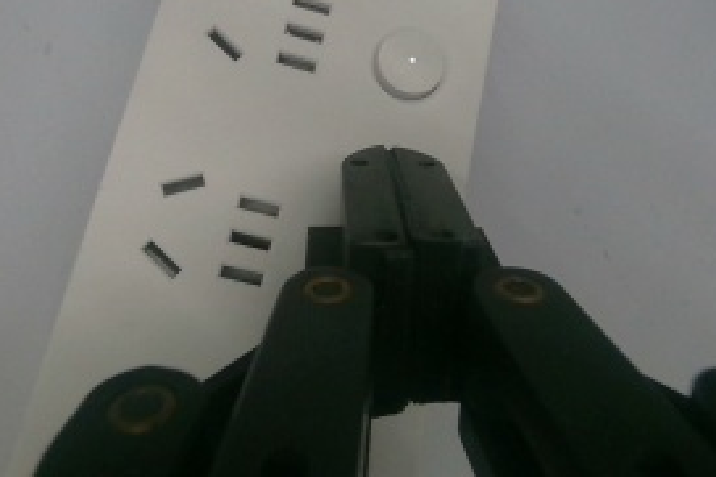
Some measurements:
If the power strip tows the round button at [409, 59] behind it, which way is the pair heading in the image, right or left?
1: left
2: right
1: left
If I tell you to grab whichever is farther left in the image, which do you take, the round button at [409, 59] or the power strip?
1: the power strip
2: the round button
1: the power strip
